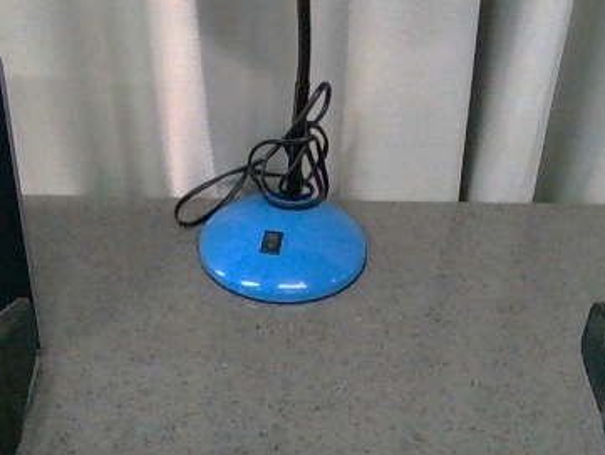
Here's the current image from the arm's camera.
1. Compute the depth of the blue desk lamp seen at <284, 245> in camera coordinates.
Around 52.9 centimetres.
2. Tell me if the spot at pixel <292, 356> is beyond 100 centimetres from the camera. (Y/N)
N.
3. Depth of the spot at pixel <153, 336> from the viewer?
Around 47.9 centimetres.
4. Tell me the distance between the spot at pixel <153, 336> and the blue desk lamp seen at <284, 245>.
Around 12.3 centimetres.
